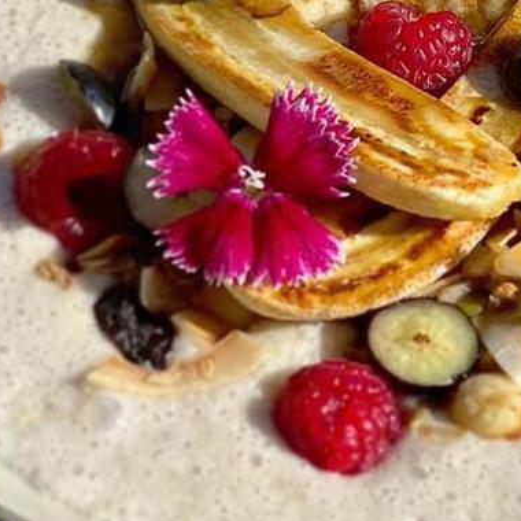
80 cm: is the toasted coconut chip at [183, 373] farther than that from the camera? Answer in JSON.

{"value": false}

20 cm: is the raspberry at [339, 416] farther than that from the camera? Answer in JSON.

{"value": true}

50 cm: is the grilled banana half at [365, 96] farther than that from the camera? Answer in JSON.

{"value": false}

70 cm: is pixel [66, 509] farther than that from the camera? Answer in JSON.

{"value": false}

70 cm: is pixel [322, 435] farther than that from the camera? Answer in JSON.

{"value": false}

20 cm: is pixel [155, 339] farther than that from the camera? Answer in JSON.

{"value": true}

